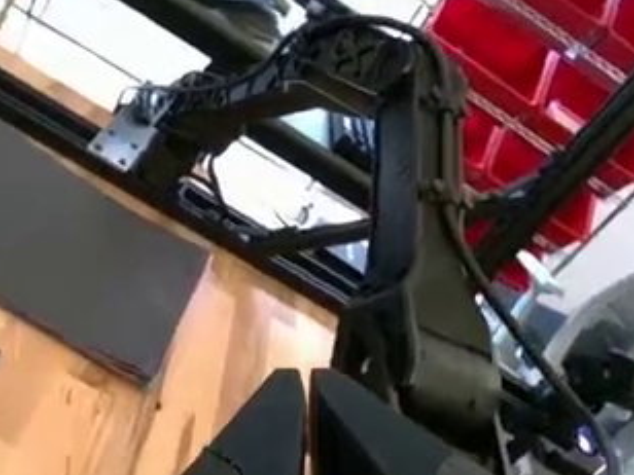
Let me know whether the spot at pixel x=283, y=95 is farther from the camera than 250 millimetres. yes
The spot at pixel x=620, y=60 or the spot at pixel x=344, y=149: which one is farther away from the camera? spot at pixel x=620, y=60
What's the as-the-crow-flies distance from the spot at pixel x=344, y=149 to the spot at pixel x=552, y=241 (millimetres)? 1718
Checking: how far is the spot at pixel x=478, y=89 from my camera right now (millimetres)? 2452
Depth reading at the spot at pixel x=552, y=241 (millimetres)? 2571
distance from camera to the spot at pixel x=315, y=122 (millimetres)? 1118
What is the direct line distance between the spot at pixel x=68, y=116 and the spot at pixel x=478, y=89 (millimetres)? 1953
